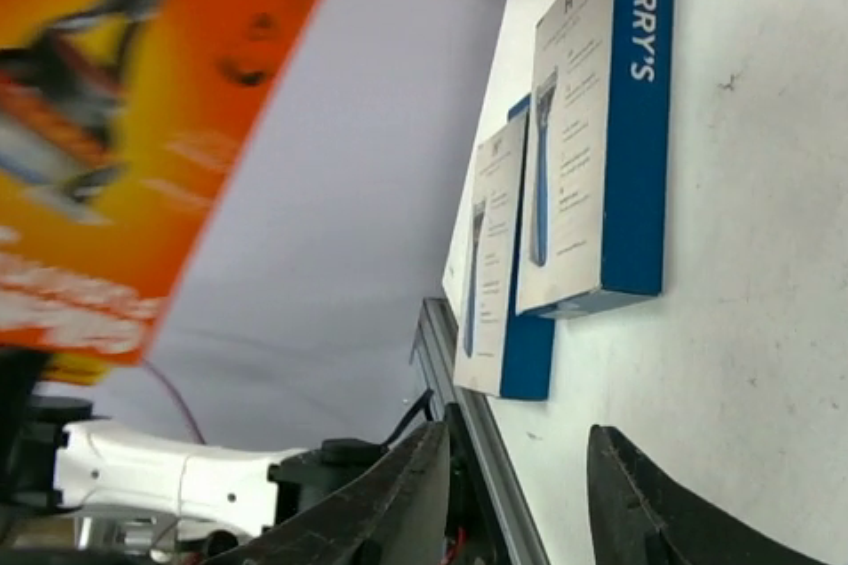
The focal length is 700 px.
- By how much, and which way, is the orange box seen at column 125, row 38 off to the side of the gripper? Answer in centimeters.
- Estimate: 11.8 cm to the left.
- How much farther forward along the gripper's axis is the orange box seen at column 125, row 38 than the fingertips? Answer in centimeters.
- The orange box seen at column 125, row 38 is 12.6 cm ahead.
